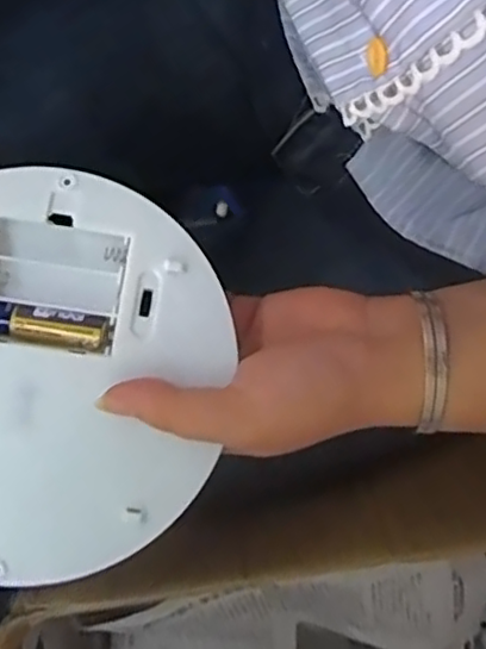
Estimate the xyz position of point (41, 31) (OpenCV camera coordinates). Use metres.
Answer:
(-0.146, -0.212, 0.493)

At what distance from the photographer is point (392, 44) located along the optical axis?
0.674ft

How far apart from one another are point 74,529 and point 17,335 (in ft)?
0.25

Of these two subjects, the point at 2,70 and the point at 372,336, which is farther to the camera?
the point at 2,70

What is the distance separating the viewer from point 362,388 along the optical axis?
273 millimetres

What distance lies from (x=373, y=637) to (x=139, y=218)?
13.24 inches

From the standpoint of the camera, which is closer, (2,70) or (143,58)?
(143,58)

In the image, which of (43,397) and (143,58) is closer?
(43,397)

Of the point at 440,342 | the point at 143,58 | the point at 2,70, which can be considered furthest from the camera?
the point at 2,70

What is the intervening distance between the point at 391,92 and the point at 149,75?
0.943ft

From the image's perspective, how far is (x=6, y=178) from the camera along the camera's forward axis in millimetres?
275

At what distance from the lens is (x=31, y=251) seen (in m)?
0.29

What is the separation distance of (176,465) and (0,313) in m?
0.09

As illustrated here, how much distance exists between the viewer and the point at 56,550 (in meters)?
0.28

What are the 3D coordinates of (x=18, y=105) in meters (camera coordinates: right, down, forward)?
(-0.166, -0.162, 0.512)

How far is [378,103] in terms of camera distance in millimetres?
227

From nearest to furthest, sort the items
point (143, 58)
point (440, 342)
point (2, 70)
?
point (440, 342) → point (143, 58) → point (2, 70)

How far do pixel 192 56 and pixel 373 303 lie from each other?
0.791 ft

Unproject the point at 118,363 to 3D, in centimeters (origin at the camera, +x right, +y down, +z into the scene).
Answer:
(-4.7, 1.3, 28.2)

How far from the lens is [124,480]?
0.938 ft

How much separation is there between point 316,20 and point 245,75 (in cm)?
13.8

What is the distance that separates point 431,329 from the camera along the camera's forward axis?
0.28 m

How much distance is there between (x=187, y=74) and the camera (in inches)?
18.05
